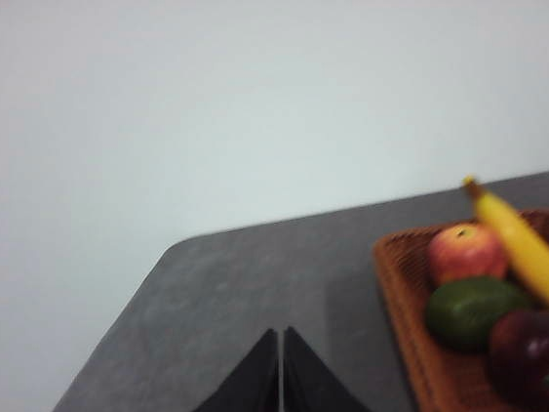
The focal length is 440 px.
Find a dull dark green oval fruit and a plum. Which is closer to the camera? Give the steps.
Dull dark green oval fruit: pixel (469, 310), depth ≈ 34.0 cm
Plum: pixel (537, 356), depth ≈ 27.7 cm
Comparison: 27.7 < 34.0
Answer: plum
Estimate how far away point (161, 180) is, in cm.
75.4
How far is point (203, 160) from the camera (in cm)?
74.0
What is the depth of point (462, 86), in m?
0.68
